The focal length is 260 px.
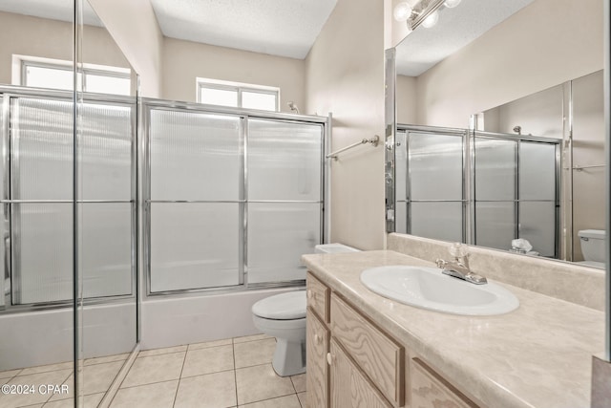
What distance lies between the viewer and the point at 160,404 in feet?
4.78

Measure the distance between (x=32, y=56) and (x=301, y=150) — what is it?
5.77 feet

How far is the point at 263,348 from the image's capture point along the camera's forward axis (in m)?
2.02

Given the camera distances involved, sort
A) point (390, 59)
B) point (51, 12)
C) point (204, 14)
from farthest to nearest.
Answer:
point (204, 14) > point (390, 59) > point (51, 12)

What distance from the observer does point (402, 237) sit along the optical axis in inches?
56.8

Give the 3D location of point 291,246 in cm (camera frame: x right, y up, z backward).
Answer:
(-13, -38, -242)

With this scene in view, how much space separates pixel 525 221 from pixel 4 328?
2.14 meters

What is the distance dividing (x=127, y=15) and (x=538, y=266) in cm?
271

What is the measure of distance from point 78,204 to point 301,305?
4.48ft

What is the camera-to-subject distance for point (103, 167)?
1.52 metres

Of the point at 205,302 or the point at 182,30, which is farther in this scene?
the point at 182,30

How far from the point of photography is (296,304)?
183cm

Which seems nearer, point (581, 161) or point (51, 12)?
point (581, 161)

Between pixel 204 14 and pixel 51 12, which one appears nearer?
pixel 51 12

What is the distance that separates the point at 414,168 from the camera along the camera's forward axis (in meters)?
1.43

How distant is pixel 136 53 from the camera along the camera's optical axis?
2053 millimetres

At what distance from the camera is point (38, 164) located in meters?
1.10

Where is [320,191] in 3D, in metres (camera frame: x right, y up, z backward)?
(0.14, 0.12, -2.51)

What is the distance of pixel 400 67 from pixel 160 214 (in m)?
1.95

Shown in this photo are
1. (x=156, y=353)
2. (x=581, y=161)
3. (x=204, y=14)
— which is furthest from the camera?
(x=204, y=14)

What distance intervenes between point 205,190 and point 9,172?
1.21m

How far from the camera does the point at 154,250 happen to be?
2049 millimetres

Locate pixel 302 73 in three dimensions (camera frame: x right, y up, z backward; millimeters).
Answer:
(-43, 1700, -3438)
